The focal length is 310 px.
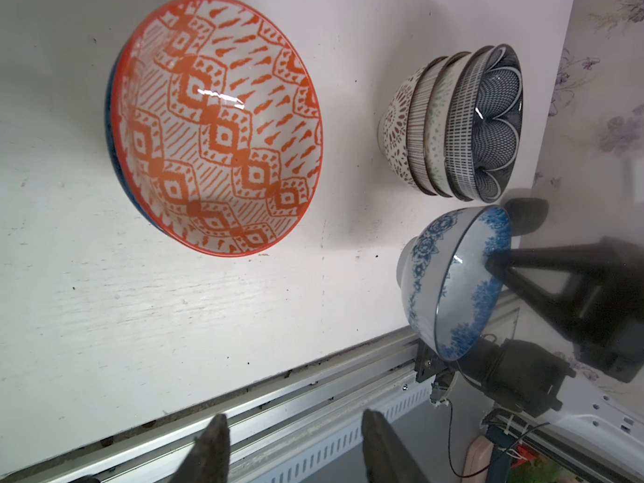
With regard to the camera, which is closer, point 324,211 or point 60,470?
point 60,470

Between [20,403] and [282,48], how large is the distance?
25.0 centimetres

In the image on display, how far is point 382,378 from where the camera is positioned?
0.439 meters

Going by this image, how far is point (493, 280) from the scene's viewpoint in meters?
0.290

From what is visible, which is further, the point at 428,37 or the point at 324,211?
the point at 428,37

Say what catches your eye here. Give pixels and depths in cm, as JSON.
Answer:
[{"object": "orange geometric bowl", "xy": [216, 128], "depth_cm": 20.1}, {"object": "dark navy petal bowl", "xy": [484, 123], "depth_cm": 31.3}]

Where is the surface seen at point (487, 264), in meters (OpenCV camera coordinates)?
(0.146, 0.019, 0.288)

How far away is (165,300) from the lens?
0.222 m

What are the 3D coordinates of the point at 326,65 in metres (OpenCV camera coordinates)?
(0.003, -0.141, 0.274)

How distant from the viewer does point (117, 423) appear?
0.706 ft

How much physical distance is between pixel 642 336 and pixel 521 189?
465 mm

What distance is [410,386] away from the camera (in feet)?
1.594

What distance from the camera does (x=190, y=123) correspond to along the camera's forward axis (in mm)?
189

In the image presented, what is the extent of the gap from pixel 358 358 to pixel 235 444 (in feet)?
0.548

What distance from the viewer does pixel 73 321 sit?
0.186 meters

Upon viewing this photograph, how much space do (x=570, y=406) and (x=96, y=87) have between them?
1.862 ft

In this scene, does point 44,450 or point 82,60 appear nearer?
point 82,60

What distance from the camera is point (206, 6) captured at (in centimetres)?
14.4
